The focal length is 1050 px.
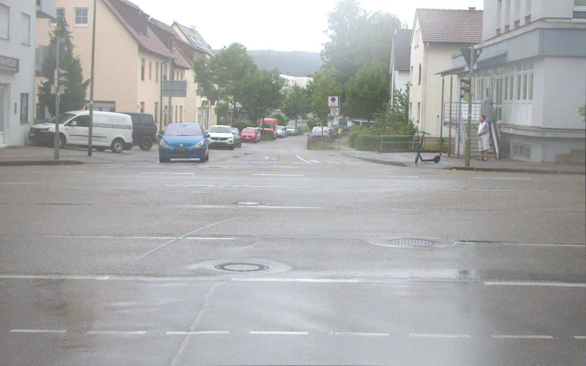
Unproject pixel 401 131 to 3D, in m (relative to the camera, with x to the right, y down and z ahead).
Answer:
(7.99, -3.40, 75.53)

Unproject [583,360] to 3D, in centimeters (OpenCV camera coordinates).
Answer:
(227, 140, 810)

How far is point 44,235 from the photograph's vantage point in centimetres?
1632

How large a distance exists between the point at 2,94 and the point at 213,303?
3150 centimetres

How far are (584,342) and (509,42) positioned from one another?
37.5 meters

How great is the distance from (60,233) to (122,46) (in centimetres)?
5078

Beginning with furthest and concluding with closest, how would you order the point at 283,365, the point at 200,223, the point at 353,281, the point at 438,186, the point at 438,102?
the point at 438,102
the point at 438,186
the point at 200,223
the point at 353,281
the point at 283,365

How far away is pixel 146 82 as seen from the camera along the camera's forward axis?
6590 centimetres

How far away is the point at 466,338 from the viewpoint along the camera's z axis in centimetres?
912

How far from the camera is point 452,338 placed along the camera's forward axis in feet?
29.7

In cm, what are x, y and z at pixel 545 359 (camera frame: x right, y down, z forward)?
(200, 140, 822)

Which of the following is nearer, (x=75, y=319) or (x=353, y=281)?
(x=75, y=319)

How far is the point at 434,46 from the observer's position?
242 ft

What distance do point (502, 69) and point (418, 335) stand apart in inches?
1597

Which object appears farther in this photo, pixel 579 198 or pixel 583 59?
pixel 583 59

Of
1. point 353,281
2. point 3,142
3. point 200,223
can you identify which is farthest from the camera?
point 3,142

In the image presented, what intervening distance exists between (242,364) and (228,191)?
51.8 feet

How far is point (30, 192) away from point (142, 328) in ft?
45.9

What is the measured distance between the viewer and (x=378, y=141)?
248 feet

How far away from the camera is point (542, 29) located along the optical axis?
125 ft

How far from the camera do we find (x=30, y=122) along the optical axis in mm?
45701

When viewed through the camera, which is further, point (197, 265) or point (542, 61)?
point (542, 61)

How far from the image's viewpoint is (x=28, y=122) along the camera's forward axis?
45.2m
